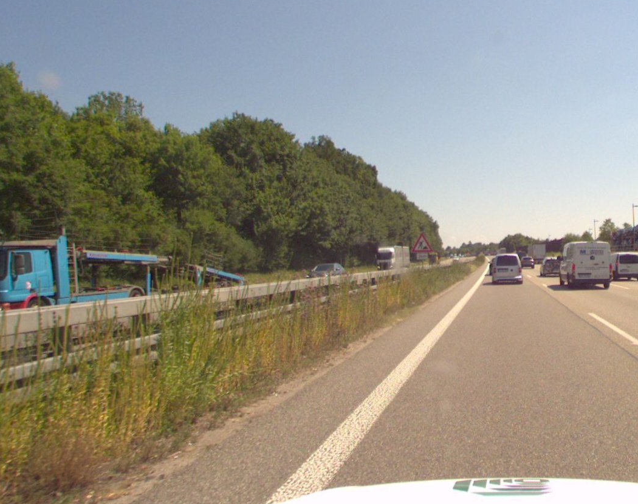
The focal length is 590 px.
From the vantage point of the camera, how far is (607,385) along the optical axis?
6300mm

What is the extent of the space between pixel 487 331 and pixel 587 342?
2.56 metres

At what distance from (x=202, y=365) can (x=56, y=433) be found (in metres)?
1.40

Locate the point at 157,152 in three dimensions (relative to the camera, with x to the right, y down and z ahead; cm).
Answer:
(-1334, -886, 5961)

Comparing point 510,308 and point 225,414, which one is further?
point 510,308

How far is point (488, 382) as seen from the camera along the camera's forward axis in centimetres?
702

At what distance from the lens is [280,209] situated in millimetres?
72913

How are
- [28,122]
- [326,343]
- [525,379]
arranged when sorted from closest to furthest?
[525,379], [326,343], [28,122]

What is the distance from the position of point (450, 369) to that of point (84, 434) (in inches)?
181

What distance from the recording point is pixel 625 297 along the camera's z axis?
20144mm

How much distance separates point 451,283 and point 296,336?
2433cm

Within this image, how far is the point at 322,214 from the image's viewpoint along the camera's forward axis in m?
81.9

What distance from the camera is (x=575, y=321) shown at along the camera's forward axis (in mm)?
13017

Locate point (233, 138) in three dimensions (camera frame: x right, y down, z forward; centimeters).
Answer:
(-876, -1300, 7454)

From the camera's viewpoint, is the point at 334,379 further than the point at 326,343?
No

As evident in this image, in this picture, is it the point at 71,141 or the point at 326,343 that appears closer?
the point at 326,343

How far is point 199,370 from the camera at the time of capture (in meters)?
6.41

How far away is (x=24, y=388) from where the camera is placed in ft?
15.8

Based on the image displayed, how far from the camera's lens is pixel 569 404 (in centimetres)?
569

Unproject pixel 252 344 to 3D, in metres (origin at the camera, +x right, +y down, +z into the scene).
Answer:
(-0.74, 1.19, 8.21)

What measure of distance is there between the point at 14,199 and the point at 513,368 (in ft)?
117

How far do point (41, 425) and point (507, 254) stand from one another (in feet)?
95.9

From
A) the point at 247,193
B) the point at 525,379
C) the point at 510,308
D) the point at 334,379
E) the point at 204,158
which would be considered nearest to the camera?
the point at 525,379
